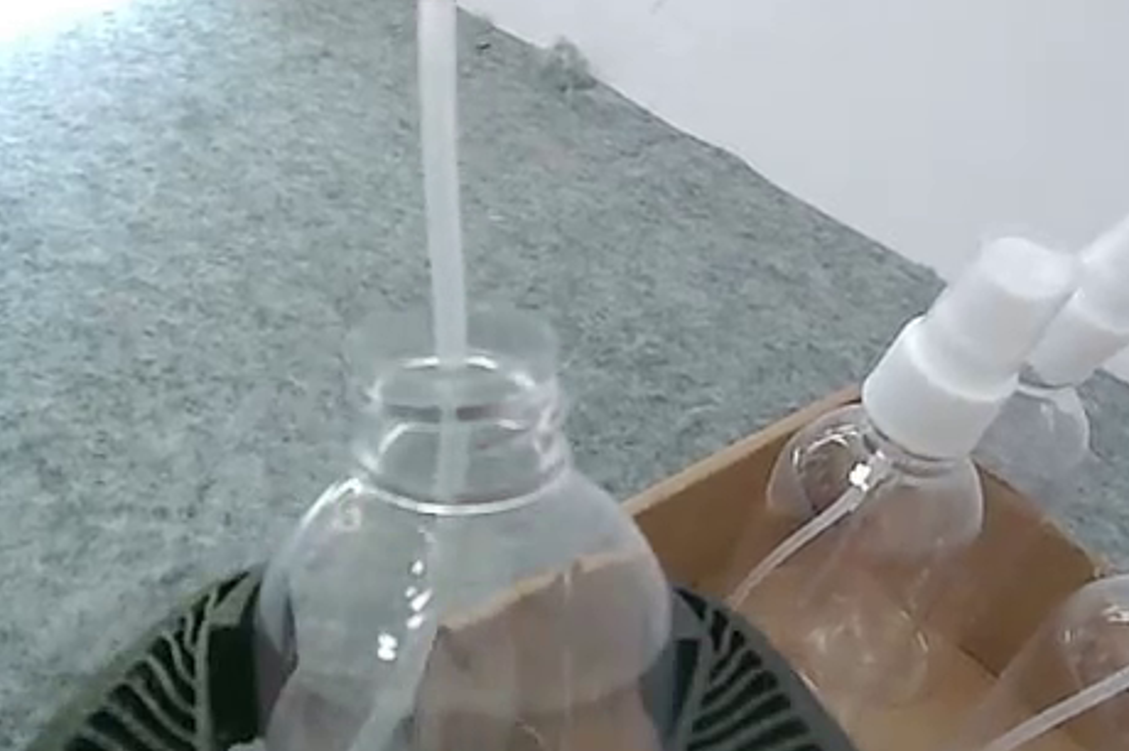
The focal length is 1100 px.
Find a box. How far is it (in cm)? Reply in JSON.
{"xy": [693, 516], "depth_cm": 28.8}
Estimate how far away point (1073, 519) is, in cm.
36.8
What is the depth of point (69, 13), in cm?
50.7
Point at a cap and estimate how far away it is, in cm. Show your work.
Location: (943, 376)
Endpoints: (898, 443), (1040, 246)
Apparent size = √((1040 - 898)² + (443 - 246)²) = 243 px
Real size ≈ 4.5 cm
Distance from the camera = focal length · real size / apparent size = 1100 · 4.5 / 243 = 20.4 cm
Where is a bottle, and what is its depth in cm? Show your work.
Location: (465, 676)
Endpoints: (256, 640), (668, 635)
Apparent size = √((668 - 256)² + (640 - 635)²) = 412 px
Real size ≈ 4.3 cm
Distance from the camera = focal length · real size / apparent size = 1100 · 4.3 / 412 = 11.5 cm
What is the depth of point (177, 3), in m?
0.535
